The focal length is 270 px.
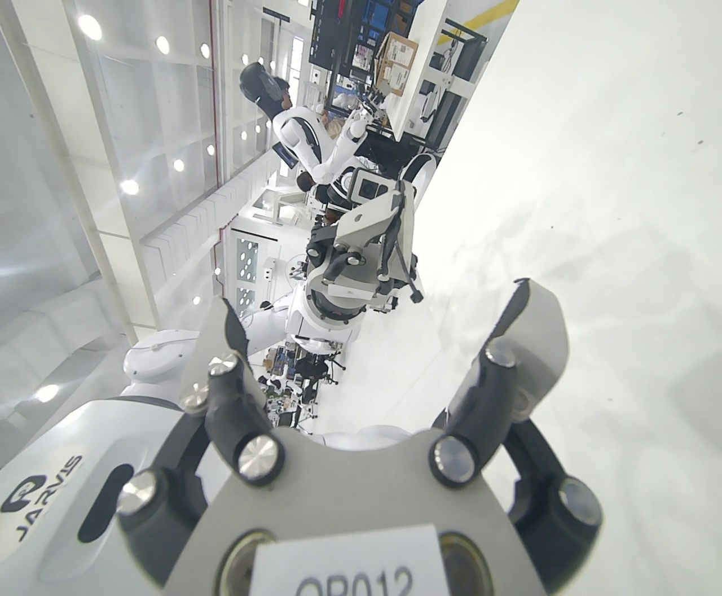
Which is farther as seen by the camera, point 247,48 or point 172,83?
point 247,48

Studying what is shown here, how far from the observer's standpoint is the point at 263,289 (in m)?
5.843

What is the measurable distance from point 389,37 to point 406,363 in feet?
6.910

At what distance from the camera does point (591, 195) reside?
20.2cm

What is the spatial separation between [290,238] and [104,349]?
3802 mm

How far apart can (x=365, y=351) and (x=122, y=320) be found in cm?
408.7

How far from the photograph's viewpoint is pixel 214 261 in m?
5.618

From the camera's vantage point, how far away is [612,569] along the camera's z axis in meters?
0.138

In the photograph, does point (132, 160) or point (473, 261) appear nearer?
point (473, 261)

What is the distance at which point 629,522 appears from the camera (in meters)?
0.137

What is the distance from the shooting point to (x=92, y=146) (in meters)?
2.895

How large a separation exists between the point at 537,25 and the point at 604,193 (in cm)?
28.4

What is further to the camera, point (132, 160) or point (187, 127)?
point (187, 127)

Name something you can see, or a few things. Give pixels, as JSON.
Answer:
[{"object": "black strip", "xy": [414, 288]}]

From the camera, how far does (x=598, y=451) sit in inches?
6.26

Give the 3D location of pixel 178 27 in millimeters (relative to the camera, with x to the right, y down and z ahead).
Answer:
(-2794, -3790, 3652)

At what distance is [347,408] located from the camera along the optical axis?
3.482m

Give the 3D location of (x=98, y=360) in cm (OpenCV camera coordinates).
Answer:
(-441.8, 125.6, 406.0)
